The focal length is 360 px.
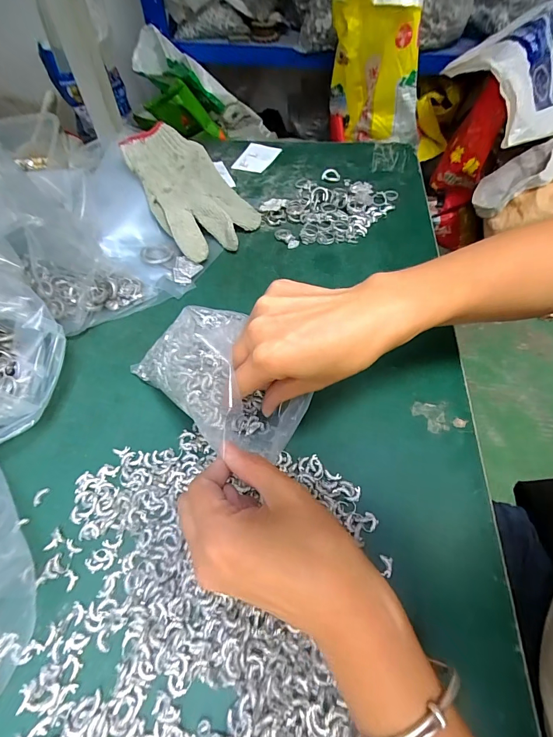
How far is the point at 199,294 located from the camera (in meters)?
0.406

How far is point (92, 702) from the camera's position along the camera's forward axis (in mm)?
223

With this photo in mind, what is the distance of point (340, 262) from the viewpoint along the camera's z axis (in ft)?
1.428

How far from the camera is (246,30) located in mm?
1411

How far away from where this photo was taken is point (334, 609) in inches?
6.57

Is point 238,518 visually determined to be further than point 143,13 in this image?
No

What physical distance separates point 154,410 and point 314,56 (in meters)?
1.612

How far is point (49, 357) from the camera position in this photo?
32.4 cm

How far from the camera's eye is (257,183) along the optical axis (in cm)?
52.6

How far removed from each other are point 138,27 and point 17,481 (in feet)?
5.492

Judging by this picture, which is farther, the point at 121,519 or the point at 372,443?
the point at 372,443

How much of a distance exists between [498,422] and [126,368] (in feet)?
3.700

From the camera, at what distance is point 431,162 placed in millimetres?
1503

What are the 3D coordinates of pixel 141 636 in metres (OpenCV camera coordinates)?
(-0.089, 0.176, 0.239)

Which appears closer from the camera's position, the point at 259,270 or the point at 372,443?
the point at 372,443

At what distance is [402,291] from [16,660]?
34.3cm

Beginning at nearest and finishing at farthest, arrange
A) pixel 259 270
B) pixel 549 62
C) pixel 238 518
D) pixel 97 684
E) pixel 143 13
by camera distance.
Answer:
1. pixel 238 518
2. pixel 97 684
3. pixel 259 270
4. pixel 549 62
5. pixel 143 13

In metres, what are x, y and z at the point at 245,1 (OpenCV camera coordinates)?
(-0.114, -1.365, 1.352)

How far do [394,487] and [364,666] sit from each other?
14.3cm

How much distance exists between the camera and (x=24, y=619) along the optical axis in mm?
248

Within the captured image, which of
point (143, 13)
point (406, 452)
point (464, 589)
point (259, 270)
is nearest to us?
point (464, 589)

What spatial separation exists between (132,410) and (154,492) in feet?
0.282

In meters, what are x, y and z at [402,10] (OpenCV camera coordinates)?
(0.356, -1.008, 1.024)
